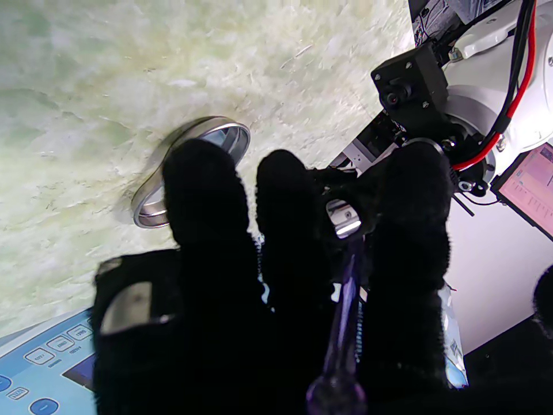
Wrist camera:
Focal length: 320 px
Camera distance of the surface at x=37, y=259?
15.3 inches
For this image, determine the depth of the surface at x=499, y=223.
110.8 inches
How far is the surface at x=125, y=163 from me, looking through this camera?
13.9 inches
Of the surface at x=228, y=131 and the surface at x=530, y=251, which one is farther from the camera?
the surface at x=530, y=251
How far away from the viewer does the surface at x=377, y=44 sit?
19.9 inches
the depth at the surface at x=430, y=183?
3.4 inches
